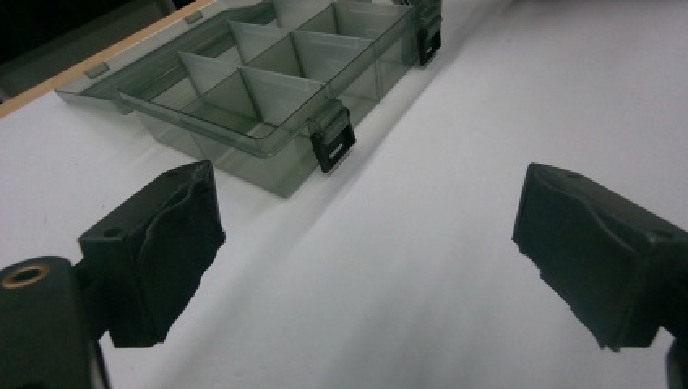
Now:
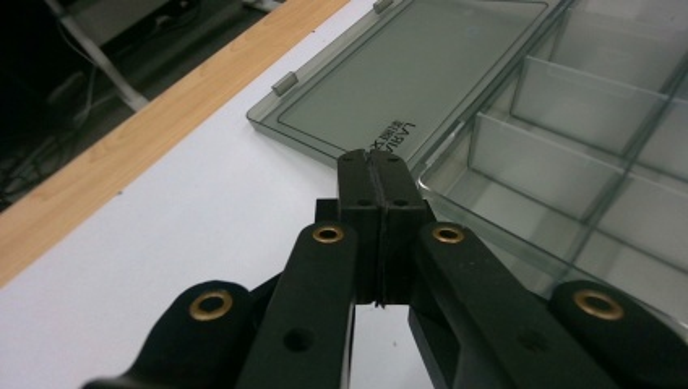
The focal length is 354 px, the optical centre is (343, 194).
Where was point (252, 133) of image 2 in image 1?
[63, 106]
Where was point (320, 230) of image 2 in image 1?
on the gripper
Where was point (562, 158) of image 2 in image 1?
[221, 69]
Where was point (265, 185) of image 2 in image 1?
[58, 135]
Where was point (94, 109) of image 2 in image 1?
hidden
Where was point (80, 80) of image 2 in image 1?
hidden
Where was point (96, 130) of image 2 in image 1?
hidden
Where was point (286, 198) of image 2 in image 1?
[70, 140]
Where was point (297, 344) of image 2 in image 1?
on the gripper
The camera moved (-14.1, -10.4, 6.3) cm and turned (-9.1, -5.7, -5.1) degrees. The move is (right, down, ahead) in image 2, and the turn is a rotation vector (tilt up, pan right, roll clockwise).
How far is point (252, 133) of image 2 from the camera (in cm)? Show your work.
Same point in image 1: (63, 106)
Lens distortion: small
Without the rotation = (63, 106) rotated by (9.1, 5.7, 5.1) degrees = (113, 29)
Shift in x = 113 - 252 = -139 px
Pixels from centre = 113 - 343 = -230 px
Depth = (focal length * move right - pixels from centre * move ahead) / shift = (354 * (-14.1) - (-230) * 6.3) / (-139) = (-4991.4 - (-1449)) / (-139) = -3542.4 / (-139) = 25.5 cm
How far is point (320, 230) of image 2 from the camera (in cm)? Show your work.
Same point in image 1: it moves with the camera, so can't triangulate
Estimated depth ≈ 8.0 cm
